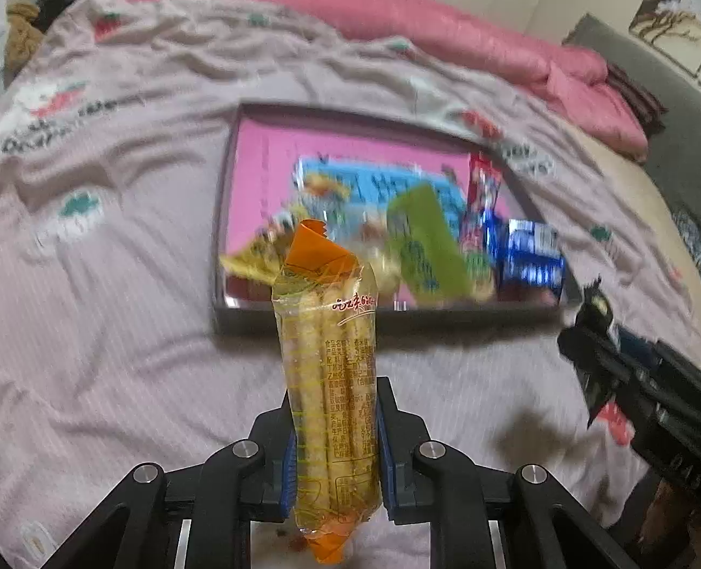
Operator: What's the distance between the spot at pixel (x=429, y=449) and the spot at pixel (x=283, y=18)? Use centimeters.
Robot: ~64.5 centimeters
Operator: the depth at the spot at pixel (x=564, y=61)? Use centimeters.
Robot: ~98.2 centimeters
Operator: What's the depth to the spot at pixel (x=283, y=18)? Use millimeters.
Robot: ~441 millimeters
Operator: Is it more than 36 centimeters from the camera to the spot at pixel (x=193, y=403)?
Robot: no
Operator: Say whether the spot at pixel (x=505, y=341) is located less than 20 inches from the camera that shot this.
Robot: yes
